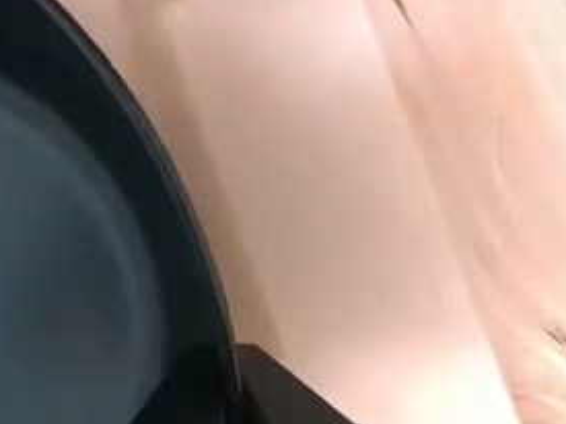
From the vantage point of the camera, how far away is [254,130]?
0.144 m

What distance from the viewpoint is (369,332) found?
0.474 ft

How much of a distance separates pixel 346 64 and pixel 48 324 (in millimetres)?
81

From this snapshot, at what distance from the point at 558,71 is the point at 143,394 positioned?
10.0 cm

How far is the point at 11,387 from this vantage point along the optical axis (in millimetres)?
135

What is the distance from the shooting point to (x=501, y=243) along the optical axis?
137 mm

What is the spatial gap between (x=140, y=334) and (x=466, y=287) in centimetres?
6.6

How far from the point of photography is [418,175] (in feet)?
0.455

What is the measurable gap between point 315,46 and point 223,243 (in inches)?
1.79

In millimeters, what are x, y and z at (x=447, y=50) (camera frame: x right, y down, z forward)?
(30, -30, 135)

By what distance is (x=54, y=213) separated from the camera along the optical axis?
0.135m

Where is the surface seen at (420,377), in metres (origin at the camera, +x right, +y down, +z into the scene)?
(0.028, 0.035, 0.144)

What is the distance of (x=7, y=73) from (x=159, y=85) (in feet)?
0.108

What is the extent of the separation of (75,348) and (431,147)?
8.3cm

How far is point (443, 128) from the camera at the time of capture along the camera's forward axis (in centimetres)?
13.7

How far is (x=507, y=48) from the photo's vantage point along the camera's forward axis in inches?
5.23

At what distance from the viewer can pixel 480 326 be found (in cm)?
14.0

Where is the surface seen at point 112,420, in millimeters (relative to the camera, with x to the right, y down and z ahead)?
(-36, 44, 135)
